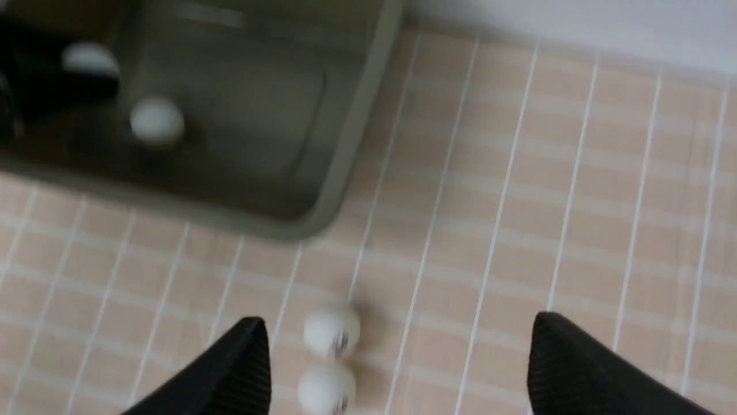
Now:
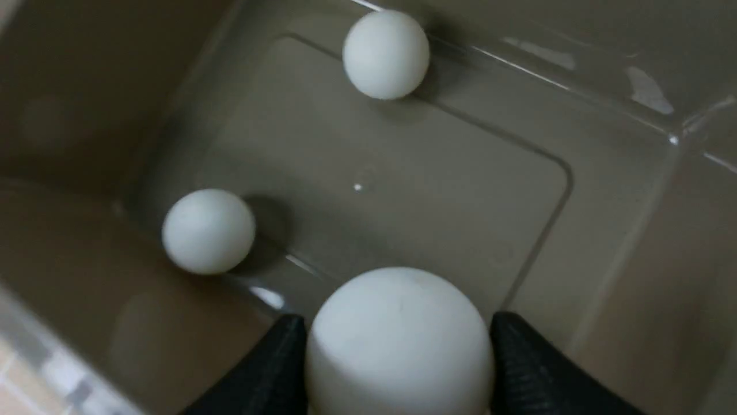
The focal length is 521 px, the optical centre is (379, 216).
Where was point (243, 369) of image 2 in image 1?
on the gripper
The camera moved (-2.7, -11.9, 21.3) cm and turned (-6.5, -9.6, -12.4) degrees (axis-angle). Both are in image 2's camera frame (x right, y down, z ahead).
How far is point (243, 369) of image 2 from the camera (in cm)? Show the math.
In image 1: it moves with the camera, so can't triangulate
Depth by eye ≈ 9.1 cm
